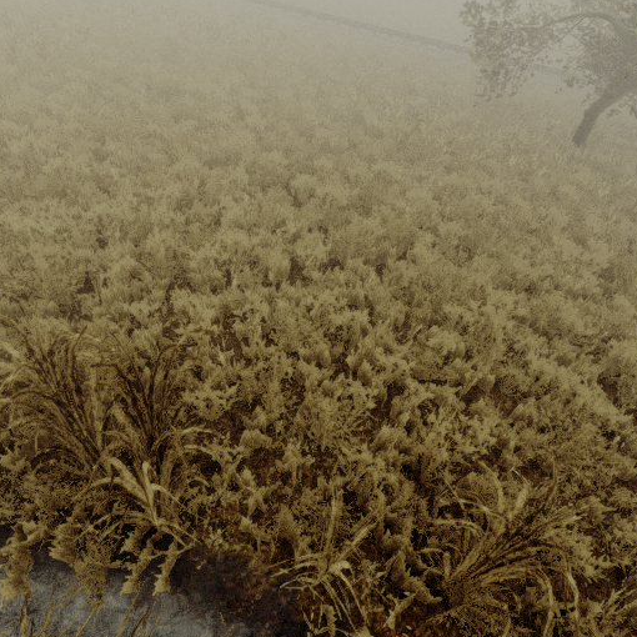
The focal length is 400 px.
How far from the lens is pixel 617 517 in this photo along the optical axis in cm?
409

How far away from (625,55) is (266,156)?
456 inches

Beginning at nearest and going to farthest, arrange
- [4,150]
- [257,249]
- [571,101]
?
[257,249]
[4,150]
[571,101]

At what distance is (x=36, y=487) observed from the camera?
312 cm

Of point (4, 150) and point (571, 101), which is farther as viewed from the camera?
point (571, 101)

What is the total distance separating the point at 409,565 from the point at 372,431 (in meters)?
1.31

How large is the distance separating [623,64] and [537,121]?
3678 millimetres

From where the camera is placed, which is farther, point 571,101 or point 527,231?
point 571,101

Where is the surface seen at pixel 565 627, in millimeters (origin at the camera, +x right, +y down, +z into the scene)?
(1936, 2415, 3139)

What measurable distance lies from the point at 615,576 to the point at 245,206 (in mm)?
6770

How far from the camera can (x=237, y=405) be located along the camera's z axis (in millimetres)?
4488

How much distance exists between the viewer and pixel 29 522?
3376 mm

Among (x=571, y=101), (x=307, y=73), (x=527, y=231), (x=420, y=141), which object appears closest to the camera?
(x=527, y=231)

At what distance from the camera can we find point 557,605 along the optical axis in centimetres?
323

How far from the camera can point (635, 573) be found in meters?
3.67

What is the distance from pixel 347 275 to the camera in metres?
6.02

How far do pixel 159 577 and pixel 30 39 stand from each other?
580 inches

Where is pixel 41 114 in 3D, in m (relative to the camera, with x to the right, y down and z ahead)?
(-5.83, -4.33, 8.54)

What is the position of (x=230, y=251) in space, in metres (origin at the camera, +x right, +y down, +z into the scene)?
(-1.30, -1.00, 5.95)

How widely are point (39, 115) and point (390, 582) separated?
33.1ft

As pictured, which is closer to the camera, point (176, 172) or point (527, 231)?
point (176, 172)

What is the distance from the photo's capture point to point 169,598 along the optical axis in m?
3.23
